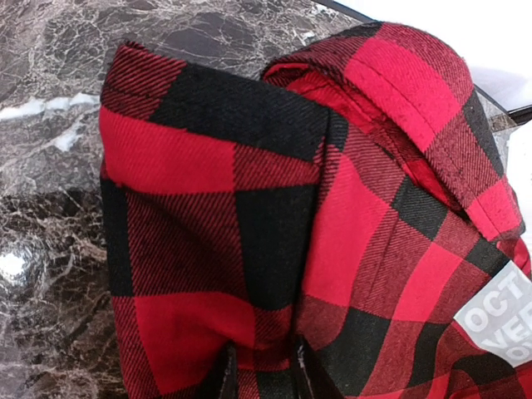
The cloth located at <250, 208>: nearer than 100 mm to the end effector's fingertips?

Yes.

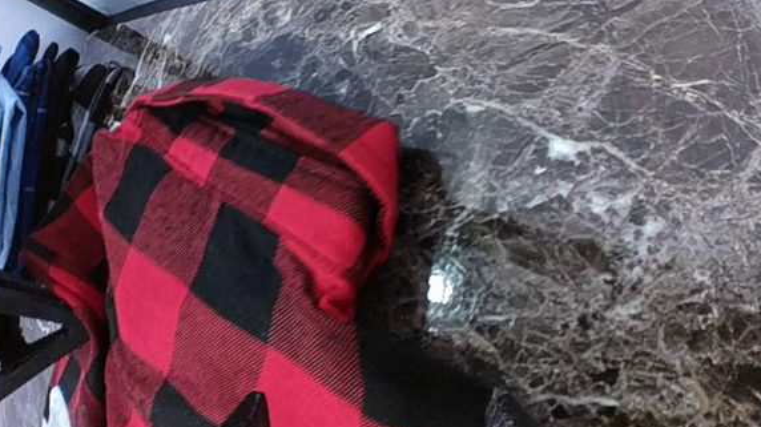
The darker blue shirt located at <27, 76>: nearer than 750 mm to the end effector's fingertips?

Yes.

